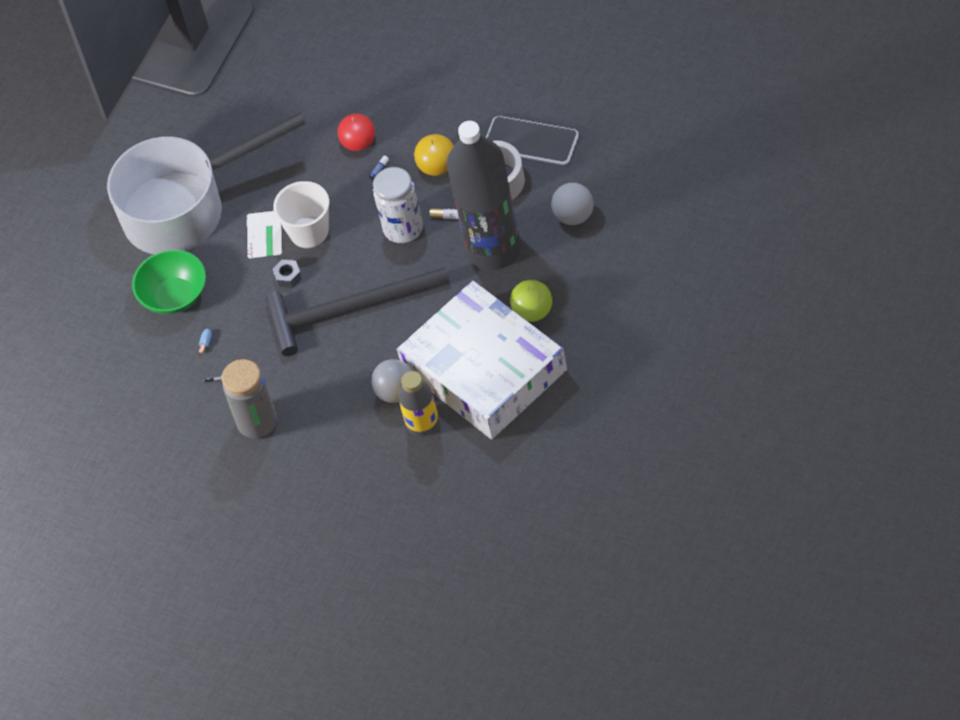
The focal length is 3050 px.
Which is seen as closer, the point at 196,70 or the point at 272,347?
the point at 272,347

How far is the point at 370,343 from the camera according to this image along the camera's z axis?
4.787 metres

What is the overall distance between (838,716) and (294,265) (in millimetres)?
1165

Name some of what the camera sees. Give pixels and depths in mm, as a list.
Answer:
- phone (535, 139): 4956 mm
- jar (397, 205): 4795 mm

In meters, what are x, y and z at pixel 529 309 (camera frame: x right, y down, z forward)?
(0.077, -0.078, 4.728)

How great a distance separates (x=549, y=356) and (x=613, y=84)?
577 millimetres

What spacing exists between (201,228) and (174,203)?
0.098 meters

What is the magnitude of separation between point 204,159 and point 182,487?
573 mm

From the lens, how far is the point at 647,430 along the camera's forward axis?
4637 mm

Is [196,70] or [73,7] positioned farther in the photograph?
[196,70]

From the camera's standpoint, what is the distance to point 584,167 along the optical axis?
4923 mm

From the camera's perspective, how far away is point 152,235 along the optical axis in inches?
192.32

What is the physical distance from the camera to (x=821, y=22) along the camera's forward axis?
5025 millimetres

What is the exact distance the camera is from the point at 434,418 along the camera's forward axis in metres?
4.663

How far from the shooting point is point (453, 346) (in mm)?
4693

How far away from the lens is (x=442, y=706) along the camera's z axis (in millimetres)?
4424

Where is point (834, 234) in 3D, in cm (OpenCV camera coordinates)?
(55.7, -19.7, 479.1)
